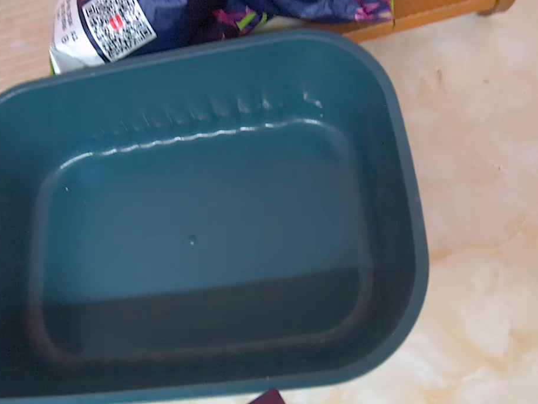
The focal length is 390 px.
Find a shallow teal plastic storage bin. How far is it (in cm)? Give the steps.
Location: (410, 228)
Edges: (155, 57), (187, 399)
Apparent span = √((187 - 155)² + (399 - 57)²) = 343 px
Physical span ≈ 16.5 cm
Distance = focal length × physical span / apparent span = 390 × 16.5 / 343 = 18.8 cm
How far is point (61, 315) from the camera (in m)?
0.255
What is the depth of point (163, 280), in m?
0.250
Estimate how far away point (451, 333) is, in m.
0.219
